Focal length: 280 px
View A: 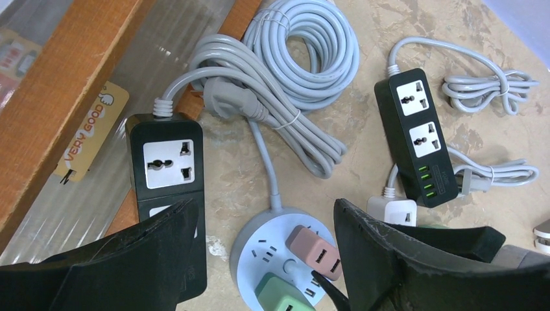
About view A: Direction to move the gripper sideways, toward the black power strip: right.
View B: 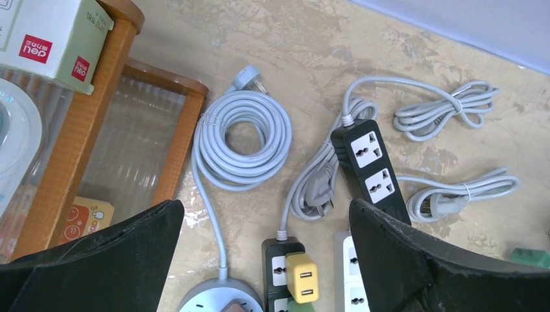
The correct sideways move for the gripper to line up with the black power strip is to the right.
